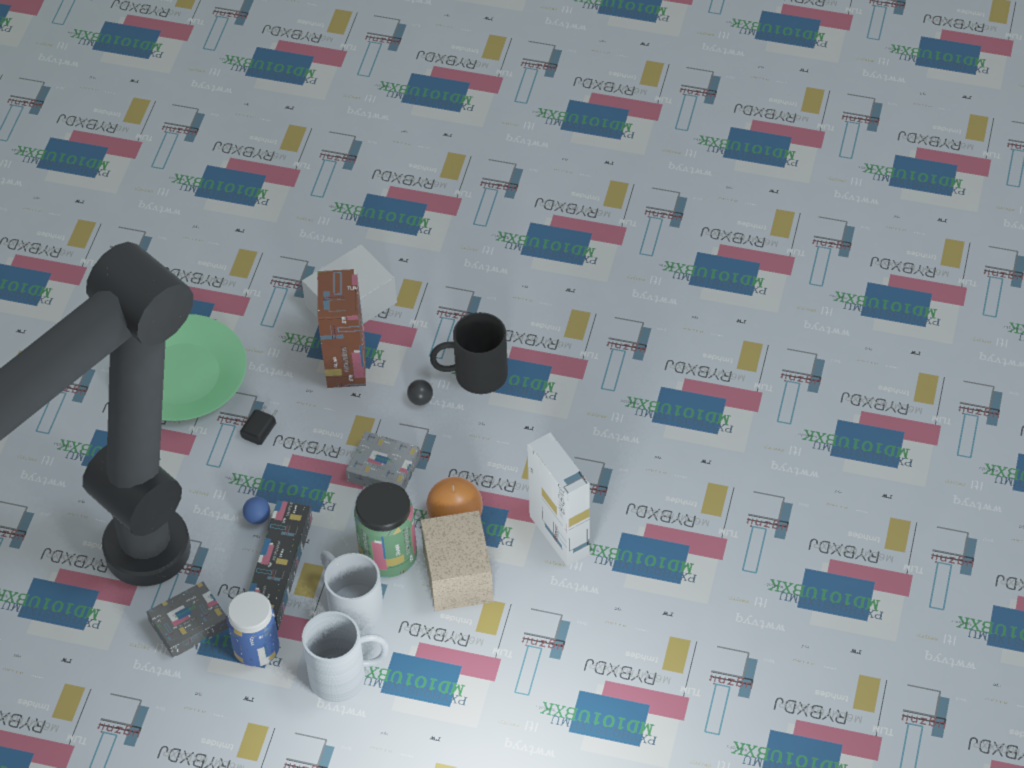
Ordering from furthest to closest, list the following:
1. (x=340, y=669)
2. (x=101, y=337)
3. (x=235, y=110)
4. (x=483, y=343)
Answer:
(x=235, y=110) → (x=483, y=343) → (x=340, y=669) → (x=101, y=337)

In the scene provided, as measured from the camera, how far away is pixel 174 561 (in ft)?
12.116

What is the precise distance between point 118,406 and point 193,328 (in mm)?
518

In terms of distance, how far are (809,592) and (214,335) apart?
0.980m

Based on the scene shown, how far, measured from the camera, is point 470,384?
3880 millimetres

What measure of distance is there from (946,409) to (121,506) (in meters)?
1.213

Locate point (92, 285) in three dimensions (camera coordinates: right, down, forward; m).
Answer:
(-0.534, -0.125, 3.340)

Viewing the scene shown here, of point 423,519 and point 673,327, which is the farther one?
point 673,327

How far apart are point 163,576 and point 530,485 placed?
53.3 cm

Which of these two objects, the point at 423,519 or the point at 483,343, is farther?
the point at 483,343

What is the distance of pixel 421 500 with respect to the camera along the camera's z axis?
12.415 feet

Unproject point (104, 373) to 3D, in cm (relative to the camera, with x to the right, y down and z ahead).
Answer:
(-61.1, -1.6, 393.4)

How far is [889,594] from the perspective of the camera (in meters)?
3.671

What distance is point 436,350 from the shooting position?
12.626ft

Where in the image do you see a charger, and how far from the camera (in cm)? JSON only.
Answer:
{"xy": [258, 426], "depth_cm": 384.1}

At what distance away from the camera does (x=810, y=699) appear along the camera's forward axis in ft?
11.729

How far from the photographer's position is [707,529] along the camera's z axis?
3.743 m

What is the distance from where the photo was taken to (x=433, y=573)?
3616mm
